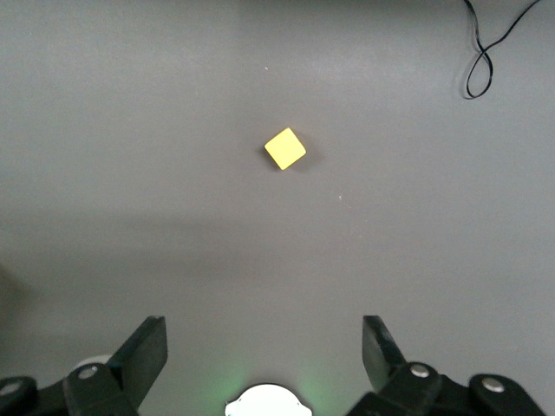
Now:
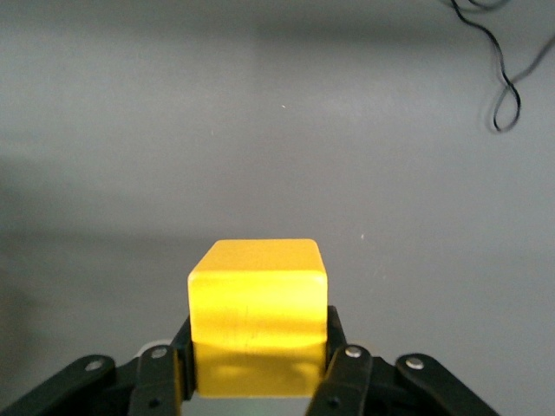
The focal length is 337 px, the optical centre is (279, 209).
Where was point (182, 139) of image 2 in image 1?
[167, 99]
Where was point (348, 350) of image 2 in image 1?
on the gripper
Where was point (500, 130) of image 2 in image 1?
[473, 96]
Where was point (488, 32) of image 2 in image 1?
[466, 0]
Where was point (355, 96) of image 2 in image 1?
[335, 59]
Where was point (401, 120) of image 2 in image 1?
[380, 85]
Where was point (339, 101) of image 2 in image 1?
[320, 64]
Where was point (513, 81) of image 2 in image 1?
[487, 49]
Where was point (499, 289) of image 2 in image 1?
[465, 249]
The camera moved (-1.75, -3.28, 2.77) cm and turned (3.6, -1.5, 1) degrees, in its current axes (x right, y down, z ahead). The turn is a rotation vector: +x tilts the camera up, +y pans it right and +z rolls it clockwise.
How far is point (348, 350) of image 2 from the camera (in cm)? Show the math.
Match in image 1: it moves with the camera, so can't triangulate
Depth ≈ 11.6 cm
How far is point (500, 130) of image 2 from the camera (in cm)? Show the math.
Match in image 1: (473, 96)
Lens distortion: small
Corrected for the turn = (473, 96) rotated by (-3.6, 1.5, -1) degrees = (479, 114)
Shift in x = 479 - 500 = -21 px
Pixels from centre = 479 - 279 = 200 px
Depth = (focal length · move right - pixels from centre · move ahead) / shift = (337 · (-1.75) - 200 · 2.77) / (-21) = (-589.75 - 554) / (-21) = -1143.75 / (-21) = 54.5 cm
